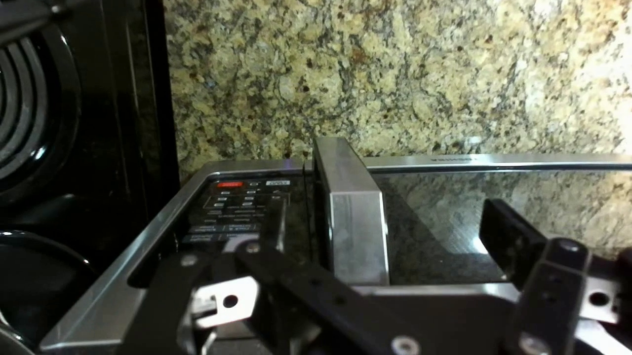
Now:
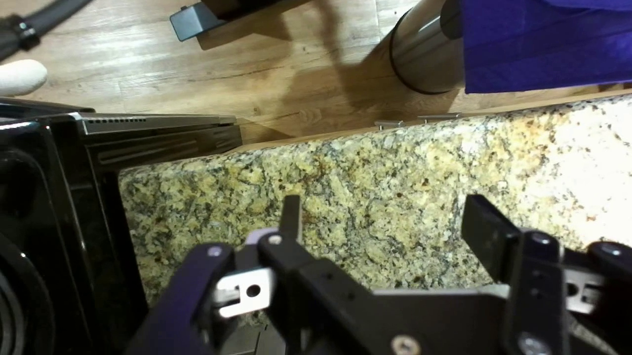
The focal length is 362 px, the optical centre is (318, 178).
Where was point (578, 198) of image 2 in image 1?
[629, 86]
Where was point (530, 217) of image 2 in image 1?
[580, 97]
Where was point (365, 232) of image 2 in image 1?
[416, 84]
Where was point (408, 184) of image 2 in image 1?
[471, 38]
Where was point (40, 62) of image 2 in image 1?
out of view
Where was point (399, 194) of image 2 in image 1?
[459, 47]
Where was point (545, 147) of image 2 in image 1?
[615, 23]
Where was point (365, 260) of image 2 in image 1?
[410, 114]
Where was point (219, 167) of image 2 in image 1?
out of view
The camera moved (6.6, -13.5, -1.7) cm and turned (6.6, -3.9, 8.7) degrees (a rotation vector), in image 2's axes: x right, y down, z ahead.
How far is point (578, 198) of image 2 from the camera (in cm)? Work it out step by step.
Match in image 1: (629, 86)
Lens distortion: small
With the camera's turn undone = (629, 86) rotated by (-6.6, 3.9, -8.7) degrees = (648, 76)
Disparity in y = 76 - 198 = -122 px
Pixels from centre = 76 - 178 = -102 px
Depth = (focal length * move down - pixels from centre * move ahead) / disparity = (362 * (-13.5) - (-102) * (-1.7)) / (-122) = (-4887 - 173.4) / (-122) = -5060.4 / (-122) = 41.5 cm
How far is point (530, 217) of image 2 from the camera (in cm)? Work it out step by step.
Match in image 1: (580, 97)
Lens distortion: small
With the camera's turn undone = (580, 97) rotated by (-6.6, 3.9, -8.7) degrees = (599, 95)
Disparity in y = 95 - 217 = -122 px
Pixels from centre = 95 - 178 = -83 px
Depth = (focal length * move down - pixels from centre * move ahead) / disparity = (362 * (-13.5) - (-83) * (-1.7)) / (-122) = (-4887 - 141.1) / (-122) = -5028.1 / (-122) = 41.2 cm
